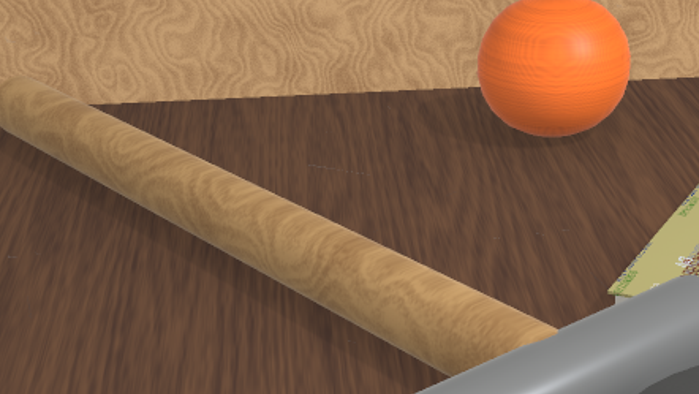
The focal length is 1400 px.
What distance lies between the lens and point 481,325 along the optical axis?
1.237 feet

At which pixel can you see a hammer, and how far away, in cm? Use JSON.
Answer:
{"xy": [402, 309], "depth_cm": 39.6}

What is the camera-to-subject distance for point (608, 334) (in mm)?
366

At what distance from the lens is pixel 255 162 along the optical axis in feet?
1.832

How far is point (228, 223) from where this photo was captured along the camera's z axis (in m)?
0.458

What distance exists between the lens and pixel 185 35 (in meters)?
0.851

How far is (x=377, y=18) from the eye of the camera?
0.853 metres

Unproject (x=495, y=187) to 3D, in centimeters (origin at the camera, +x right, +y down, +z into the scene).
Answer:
(5.4, -0.3, 52.8)

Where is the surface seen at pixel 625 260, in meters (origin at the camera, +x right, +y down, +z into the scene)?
(0.091, 0.021, 0.467)

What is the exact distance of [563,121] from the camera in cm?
55.4

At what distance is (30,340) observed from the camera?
0.424 meters
